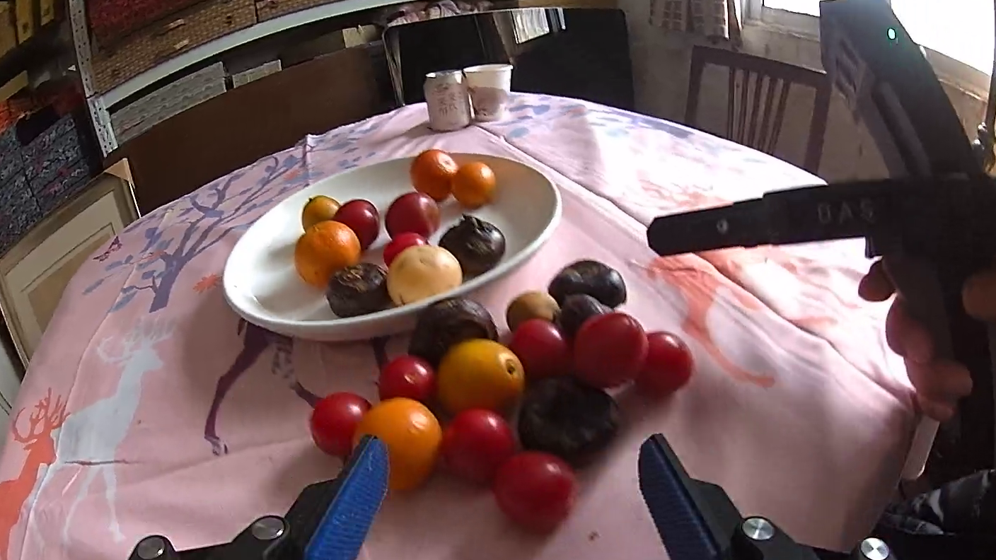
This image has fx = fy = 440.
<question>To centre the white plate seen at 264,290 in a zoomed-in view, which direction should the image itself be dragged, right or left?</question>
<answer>right</answer>
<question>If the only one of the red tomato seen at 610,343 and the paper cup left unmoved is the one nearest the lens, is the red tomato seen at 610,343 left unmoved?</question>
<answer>yes</answer>
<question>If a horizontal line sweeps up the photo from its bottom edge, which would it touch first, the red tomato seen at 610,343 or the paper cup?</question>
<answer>the red tomato</answer>
